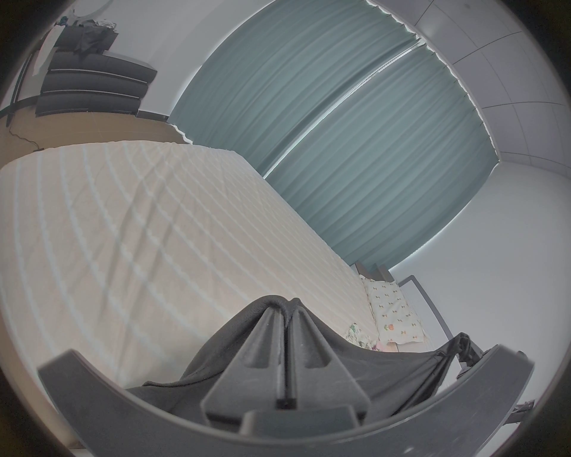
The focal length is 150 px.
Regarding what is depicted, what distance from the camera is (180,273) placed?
0.986 ft

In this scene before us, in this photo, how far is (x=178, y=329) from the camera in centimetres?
22.2

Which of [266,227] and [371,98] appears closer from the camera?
[266,227]

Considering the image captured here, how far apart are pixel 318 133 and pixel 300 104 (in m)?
0.339

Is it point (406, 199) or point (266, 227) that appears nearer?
point (266, 227)

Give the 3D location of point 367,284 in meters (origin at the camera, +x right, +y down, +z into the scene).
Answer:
(0.774, 0.529, 1.288)

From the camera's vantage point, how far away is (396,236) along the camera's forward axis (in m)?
1.507

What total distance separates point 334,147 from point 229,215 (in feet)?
4.043

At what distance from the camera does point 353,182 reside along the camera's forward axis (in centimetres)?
140.2

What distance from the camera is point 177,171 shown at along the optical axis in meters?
0.502

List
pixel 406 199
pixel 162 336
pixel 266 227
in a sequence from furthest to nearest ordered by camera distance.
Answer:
pixel 406 199 → pixel 266 227 → pixel 162 336

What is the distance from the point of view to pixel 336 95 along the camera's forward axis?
112.4 cm

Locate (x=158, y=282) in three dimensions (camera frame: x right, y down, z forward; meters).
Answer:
(-0.257, 0.111, 0.249)

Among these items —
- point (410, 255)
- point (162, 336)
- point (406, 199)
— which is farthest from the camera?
point (410, 255)

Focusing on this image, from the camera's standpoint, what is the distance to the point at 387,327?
0.854 meters

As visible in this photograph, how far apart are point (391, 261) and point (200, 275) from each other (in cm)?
201.5

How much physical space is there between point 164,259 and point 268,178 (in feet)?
4.574

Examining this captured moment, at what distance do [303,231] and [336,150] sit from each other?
874 mm

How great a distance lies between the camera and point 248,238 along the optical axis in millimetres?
579

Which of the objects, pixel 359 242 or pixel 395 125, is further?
pixel 359 242

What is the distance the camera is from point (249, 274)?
462mm

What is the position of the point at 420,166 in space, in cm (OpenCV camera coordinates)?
(137.2, -62.3, 118.1)

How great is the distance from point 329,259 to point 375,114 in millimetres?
1402
